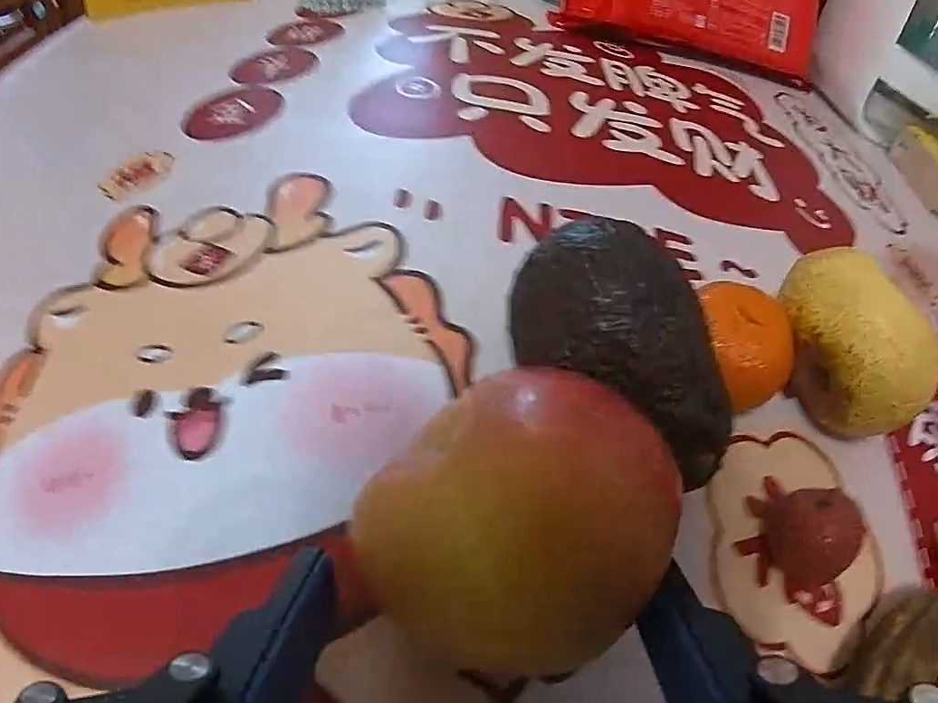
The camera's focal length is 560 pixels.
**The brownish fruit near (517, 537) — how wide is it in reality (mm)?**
Looks like 60 millimetres.

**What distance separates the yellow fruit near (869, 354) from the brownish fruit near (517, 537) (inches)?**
The distance is about 5.6 inches.

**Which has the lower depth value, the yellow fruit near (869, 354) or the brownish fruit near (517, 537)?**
It looks like the brownish fruit is nearer.

